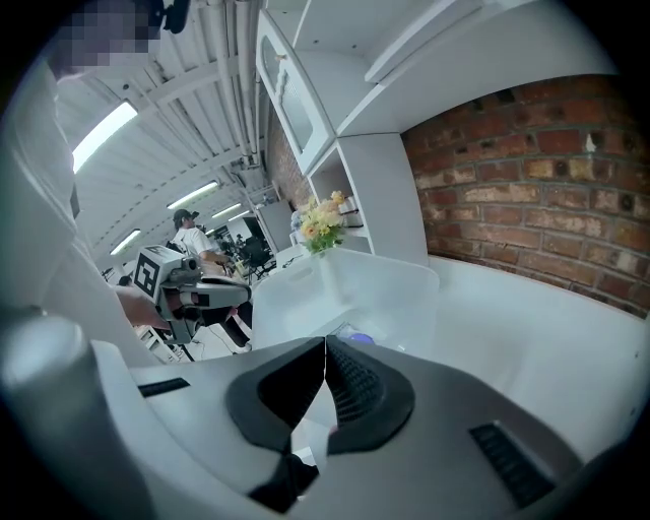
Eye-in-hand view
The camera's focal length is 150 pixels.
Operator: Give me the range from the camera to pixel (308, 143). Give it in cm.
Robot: 39.8 centimeters
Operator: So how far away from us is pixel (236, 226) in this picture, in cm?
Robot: 406.0 centimeters
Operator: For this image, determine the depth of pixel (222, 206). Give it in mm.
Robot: 3573 millimeters
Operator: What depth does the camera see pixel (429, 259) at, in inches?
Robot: 19.7 inches
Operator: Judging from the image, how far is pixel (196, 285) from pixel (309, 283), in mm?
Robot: 319 millimeters
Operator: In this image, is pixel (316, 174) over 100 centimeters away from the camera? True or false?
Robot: false
